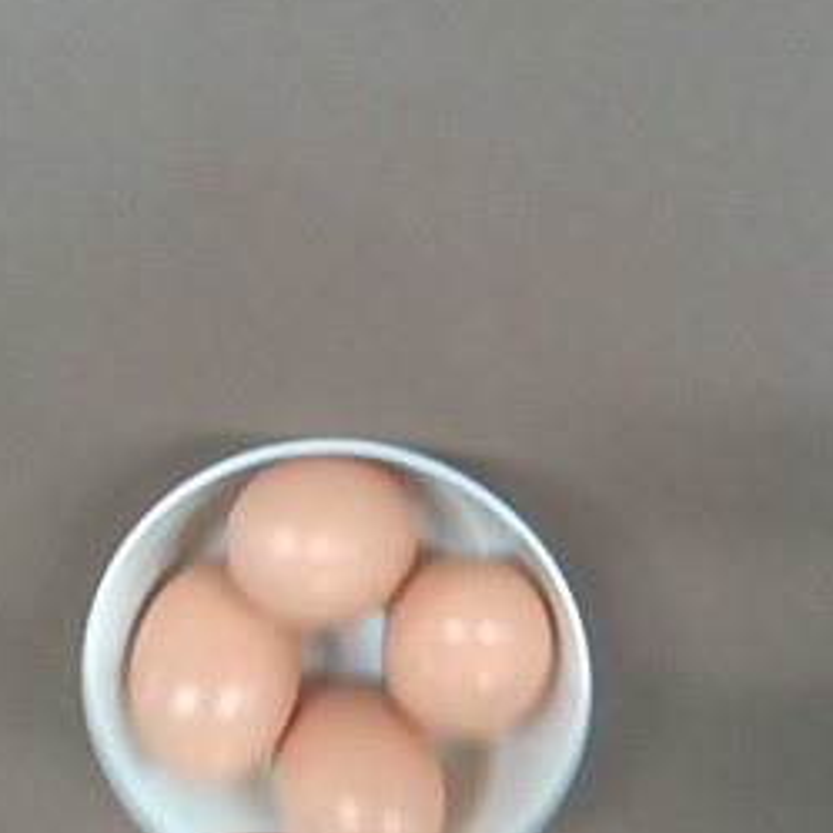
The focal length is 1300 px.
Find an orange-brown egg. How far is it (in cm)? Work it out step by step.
Location: (359, 777)
Endpoints: (286, 735), (443, 818)
Size in the image = sqrt((443 - 286)^2 + (818 - 735)^2) = 178 px
Actual size: about 4.2 cm
Distance = focal length * actual size / size in the image = 1300 * 4.2 / 178 = 30.7 cm
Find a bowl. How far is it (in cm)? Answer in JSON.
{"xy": [506, 781], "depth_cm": 32.0}
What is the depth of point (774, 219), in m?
0.312
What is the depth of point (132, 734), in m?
0.315
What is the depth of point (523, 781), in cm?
31.7
